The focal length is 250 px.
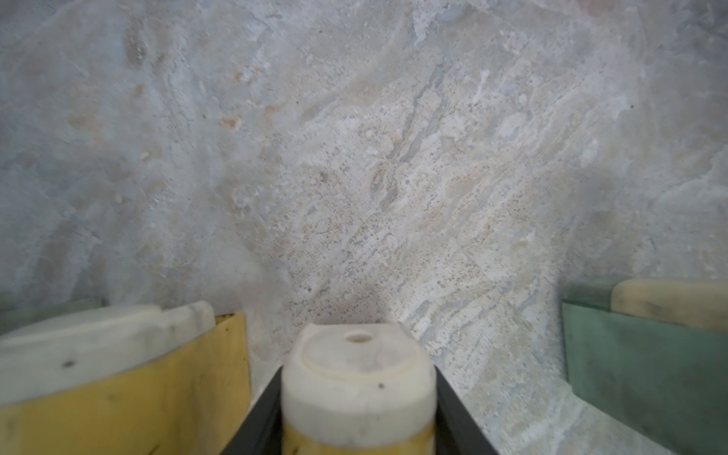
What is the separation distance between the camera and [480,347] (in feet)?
0.495

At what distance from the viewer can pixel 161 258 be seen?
0.142 m

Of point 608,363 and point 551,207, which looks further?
point 551,207

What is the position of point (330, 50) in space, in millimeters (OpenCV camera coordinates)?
(-18, -108, 162)

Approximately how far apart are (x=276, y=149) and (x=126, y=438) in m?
0.130

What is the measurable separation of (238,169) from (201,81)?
0.056 meters

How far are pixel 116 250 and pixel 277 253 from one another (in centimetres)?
8.7

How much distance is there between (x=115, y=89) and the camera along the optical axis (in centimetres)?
14.9

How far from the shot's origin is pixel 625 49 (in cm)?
18.1

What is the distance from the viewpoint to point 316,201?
152mm

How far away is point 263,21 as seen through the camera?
161 mm

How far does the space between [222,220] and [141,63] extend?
10.2cm

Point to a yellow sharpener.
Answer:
(356, 397)

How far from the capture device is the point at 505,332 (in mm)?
153

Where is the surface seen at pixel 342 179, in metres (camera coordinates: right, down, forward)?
(-0.010, -0.029, 0.155)

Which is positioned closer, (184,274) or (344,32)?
(184,274)

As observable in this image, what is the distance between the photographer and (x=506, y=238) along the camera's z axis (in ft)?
0.522
